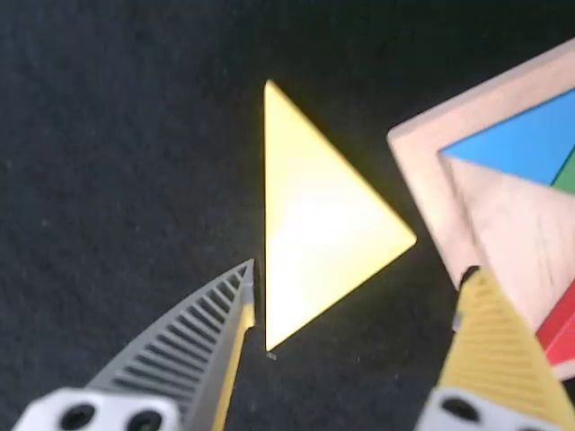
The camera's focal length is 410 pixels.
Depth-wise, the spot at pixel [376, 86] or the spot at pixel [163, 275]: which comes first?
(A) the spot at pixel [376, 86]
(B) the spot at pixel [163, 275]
A
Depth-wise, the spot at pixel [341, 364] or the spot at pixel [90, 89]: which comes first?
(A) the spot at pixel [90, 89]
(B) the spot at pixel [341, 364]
A
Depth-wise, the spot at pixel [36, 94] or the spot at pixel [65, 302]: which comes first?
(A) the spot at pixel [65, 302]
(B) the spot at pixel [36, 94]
B
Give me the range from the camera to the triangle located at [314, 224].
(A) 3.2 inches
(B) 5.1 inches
B
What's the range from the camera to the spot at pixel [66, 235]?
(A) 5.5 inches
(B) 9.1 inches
A
